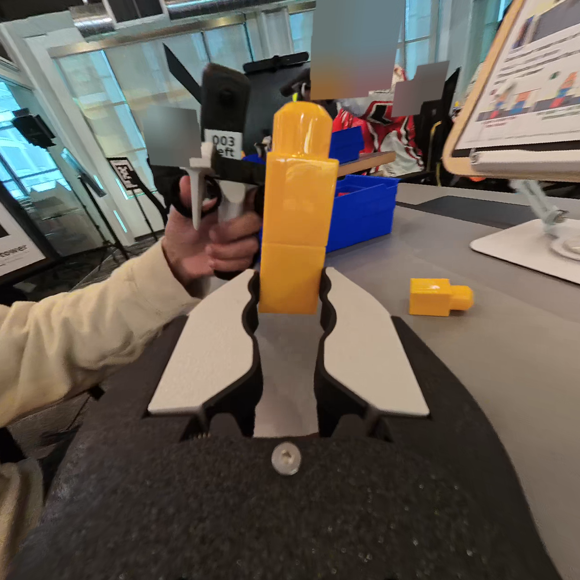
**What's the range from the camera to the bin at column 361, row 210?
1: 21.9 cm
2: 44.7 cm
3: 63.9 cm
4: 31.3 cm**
2

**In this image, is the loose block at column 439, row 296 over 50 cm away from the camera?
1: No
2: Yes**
1

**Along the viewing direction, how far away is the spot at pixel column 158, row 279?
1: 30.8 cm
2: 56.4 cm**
1

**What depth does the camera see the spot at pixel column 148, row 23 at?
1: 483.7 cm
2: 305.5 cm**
2

